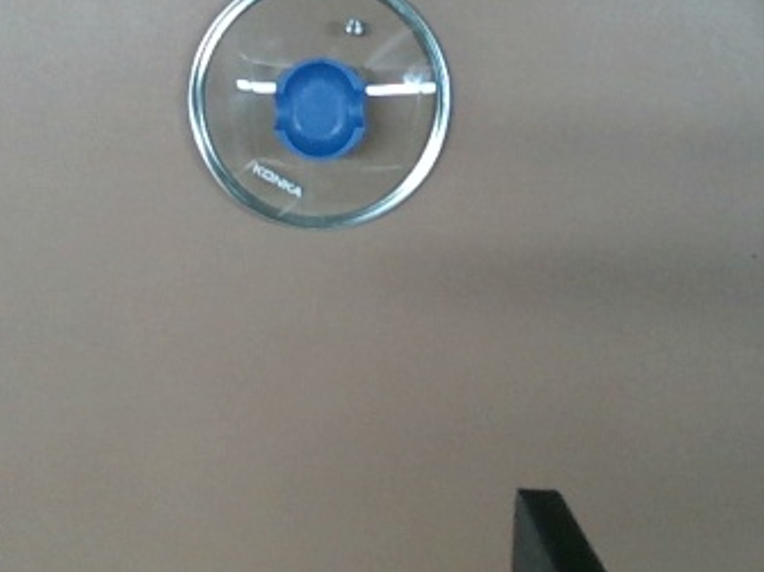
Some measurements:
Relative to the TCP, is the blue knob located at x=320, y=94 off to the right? Yes
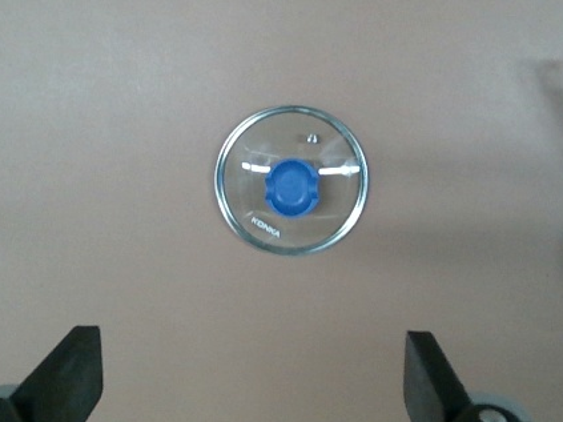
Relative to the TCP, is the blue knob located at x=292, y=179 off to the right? Yes
